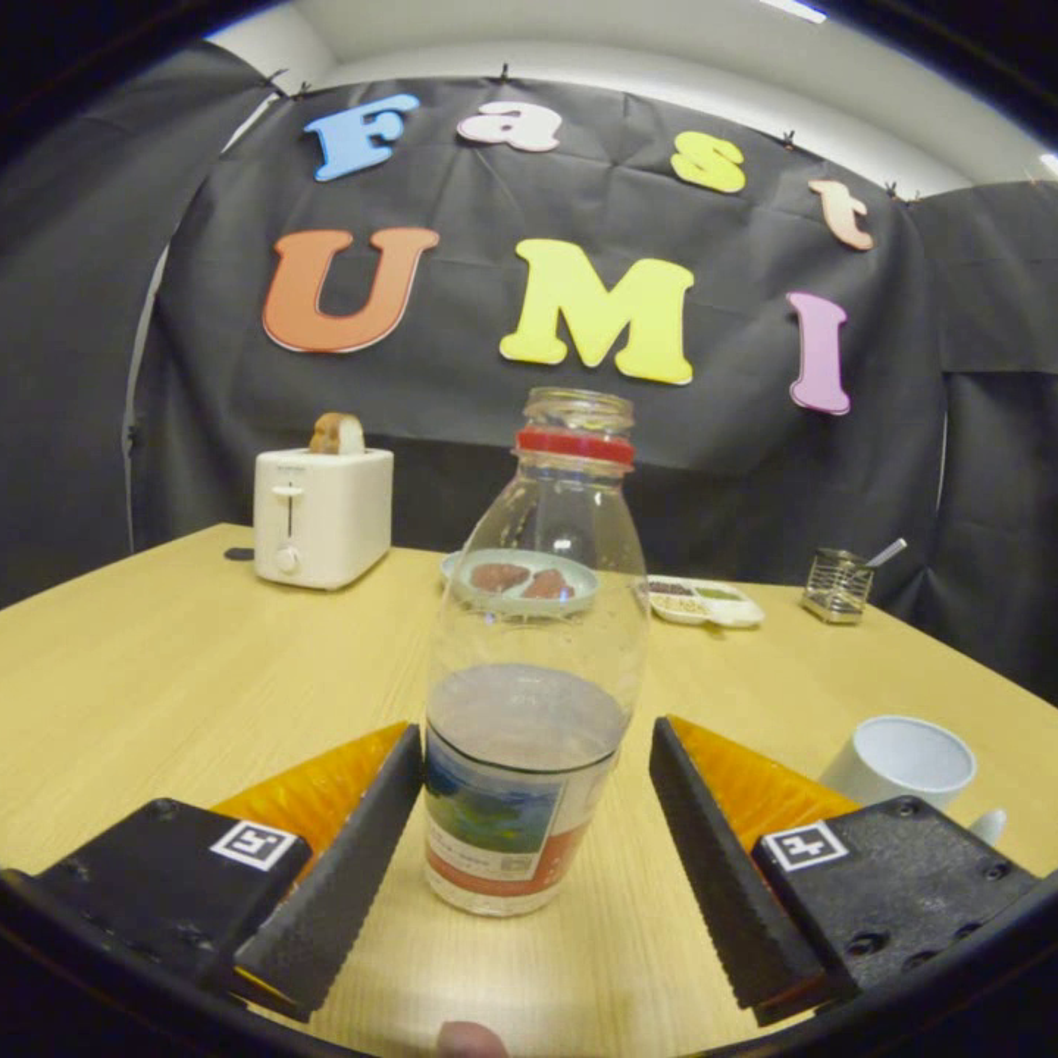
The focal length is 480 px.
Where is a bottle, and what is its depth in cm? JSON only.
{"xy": [541, 629], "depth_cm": 11.3}
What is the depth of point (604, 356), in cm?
80.7
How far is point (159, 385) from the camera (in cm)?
68.5
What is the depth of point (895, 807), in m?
0.066
